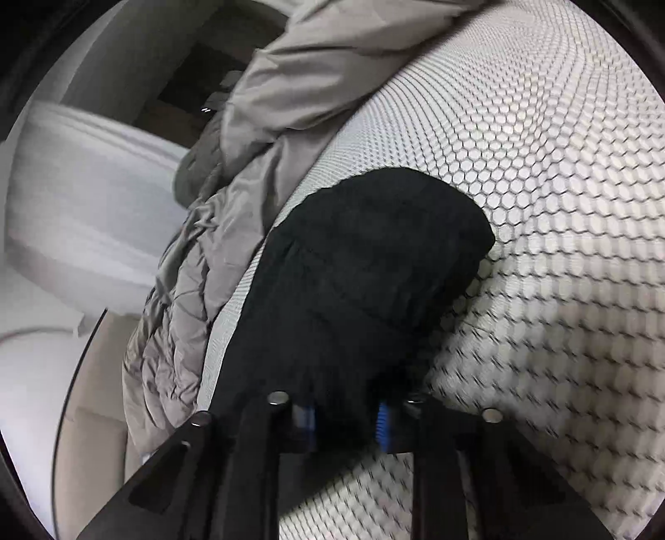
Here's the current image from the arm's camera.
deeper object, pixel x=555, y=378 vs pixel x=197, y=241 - Pixel x=197, y=241
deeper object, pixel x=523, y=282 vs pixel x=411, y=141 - Pixel x=411, y=141
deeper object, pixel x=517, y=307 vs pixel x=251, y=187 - Pixel x=251, y=187
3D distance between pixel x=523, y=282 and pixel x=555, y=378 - 4.5cm
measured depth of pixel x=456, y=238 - 9.6cm
